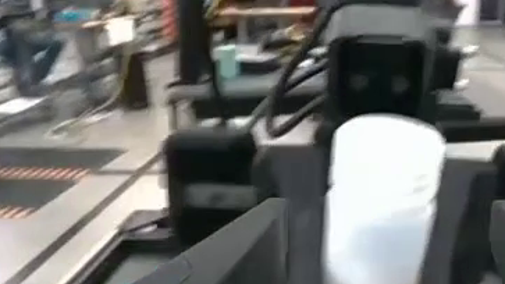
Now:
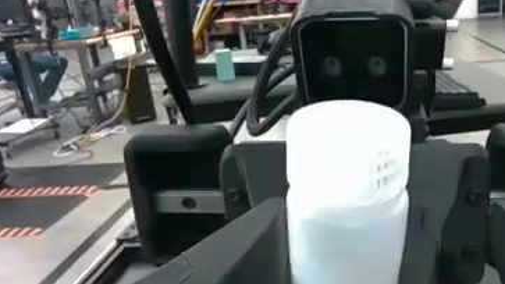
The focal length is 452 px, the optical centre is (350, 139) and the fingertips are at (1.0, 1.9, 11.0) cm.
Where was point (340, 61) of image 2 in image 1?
[367, 79]
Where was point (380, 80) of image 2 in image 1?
[400, 95]
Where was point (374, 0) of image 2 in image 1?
[401, 26]
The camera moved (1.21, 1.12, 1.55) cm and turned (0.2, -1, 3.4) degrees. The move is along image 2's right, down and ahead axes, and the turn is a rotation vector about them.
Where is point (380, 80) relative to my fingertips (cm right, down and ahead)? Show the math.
Same point in image 1: (400, 95)
Lens distortion: small
Without the rotation = (400, 95) rotated by (-0.2, 1, -3.4) degrees = (405, 93)
Parallax in x = 405 - 380 = 25 px
Pixels from centre = 405 - 350 = 55 px
Depth = (focal length * move right - pixels from centre * move ahead) / parallax = (452 * 1.21 - 55 * 1.55) / 25 = (546.92 - 85.25) / 25 = 461.67 / 25 = 18.5 cm
Right of the camera = (x - centre x) * depth / focal length = (380 - 350) * 18.5 / 452 = 1.2 cm
Down from the camera = (y - centre y) * depth / focal length = (80 - 139) * 18.5 / 452 = -2.4 cm
From the fingertips = (right, down, depth) - fingertips = (1.2, -2.4, 18.5) - (1.0, 1.9, 11.0) = (0.2, -4.3, 7.5) cm
Between the fingers? no
